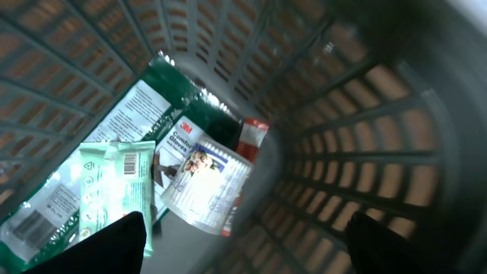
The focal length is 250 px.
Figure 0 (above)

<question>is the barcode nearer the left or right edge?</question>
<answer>left</answer>
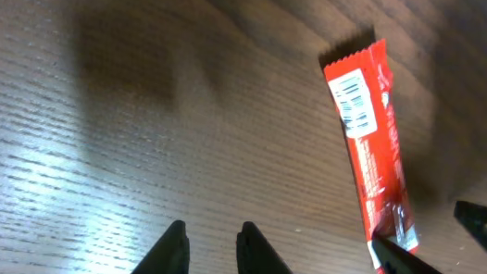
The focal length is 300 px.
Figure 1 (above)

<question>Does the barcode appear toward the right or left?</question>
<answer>right</answer>
